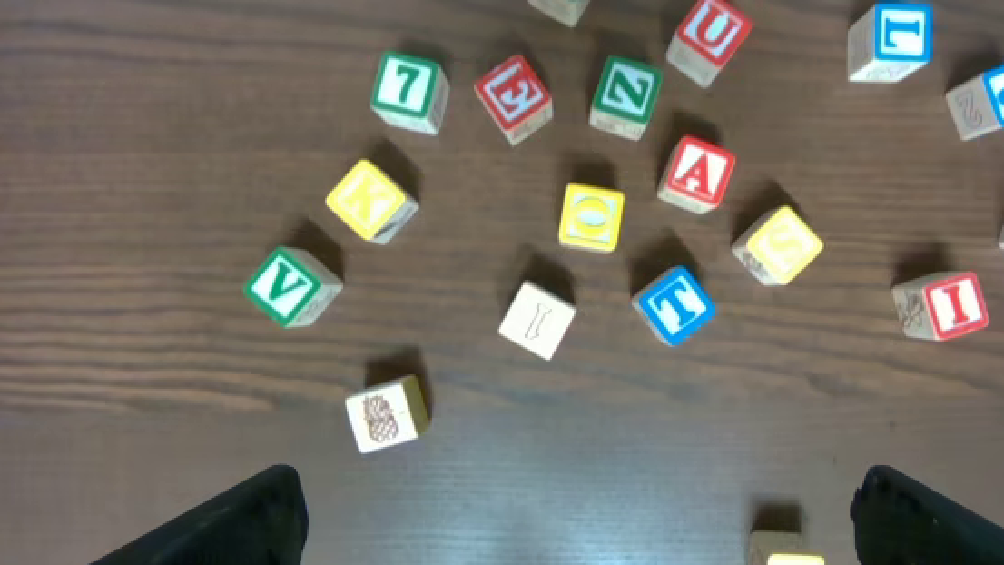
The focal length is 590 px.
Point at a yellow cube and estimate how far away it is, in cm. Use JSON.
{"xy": [592, 206], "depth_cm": 29.9}
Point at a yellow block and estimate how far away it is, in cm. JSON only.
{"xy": [785, 246], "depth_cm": 30.2}
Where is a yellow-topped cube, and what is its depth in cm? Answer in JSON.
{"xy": [371, 202], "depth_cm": 29.6}
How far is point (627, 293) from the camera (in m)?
0.33
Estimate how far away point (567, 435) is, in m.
0.33
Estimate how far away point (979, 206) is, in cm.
33.5
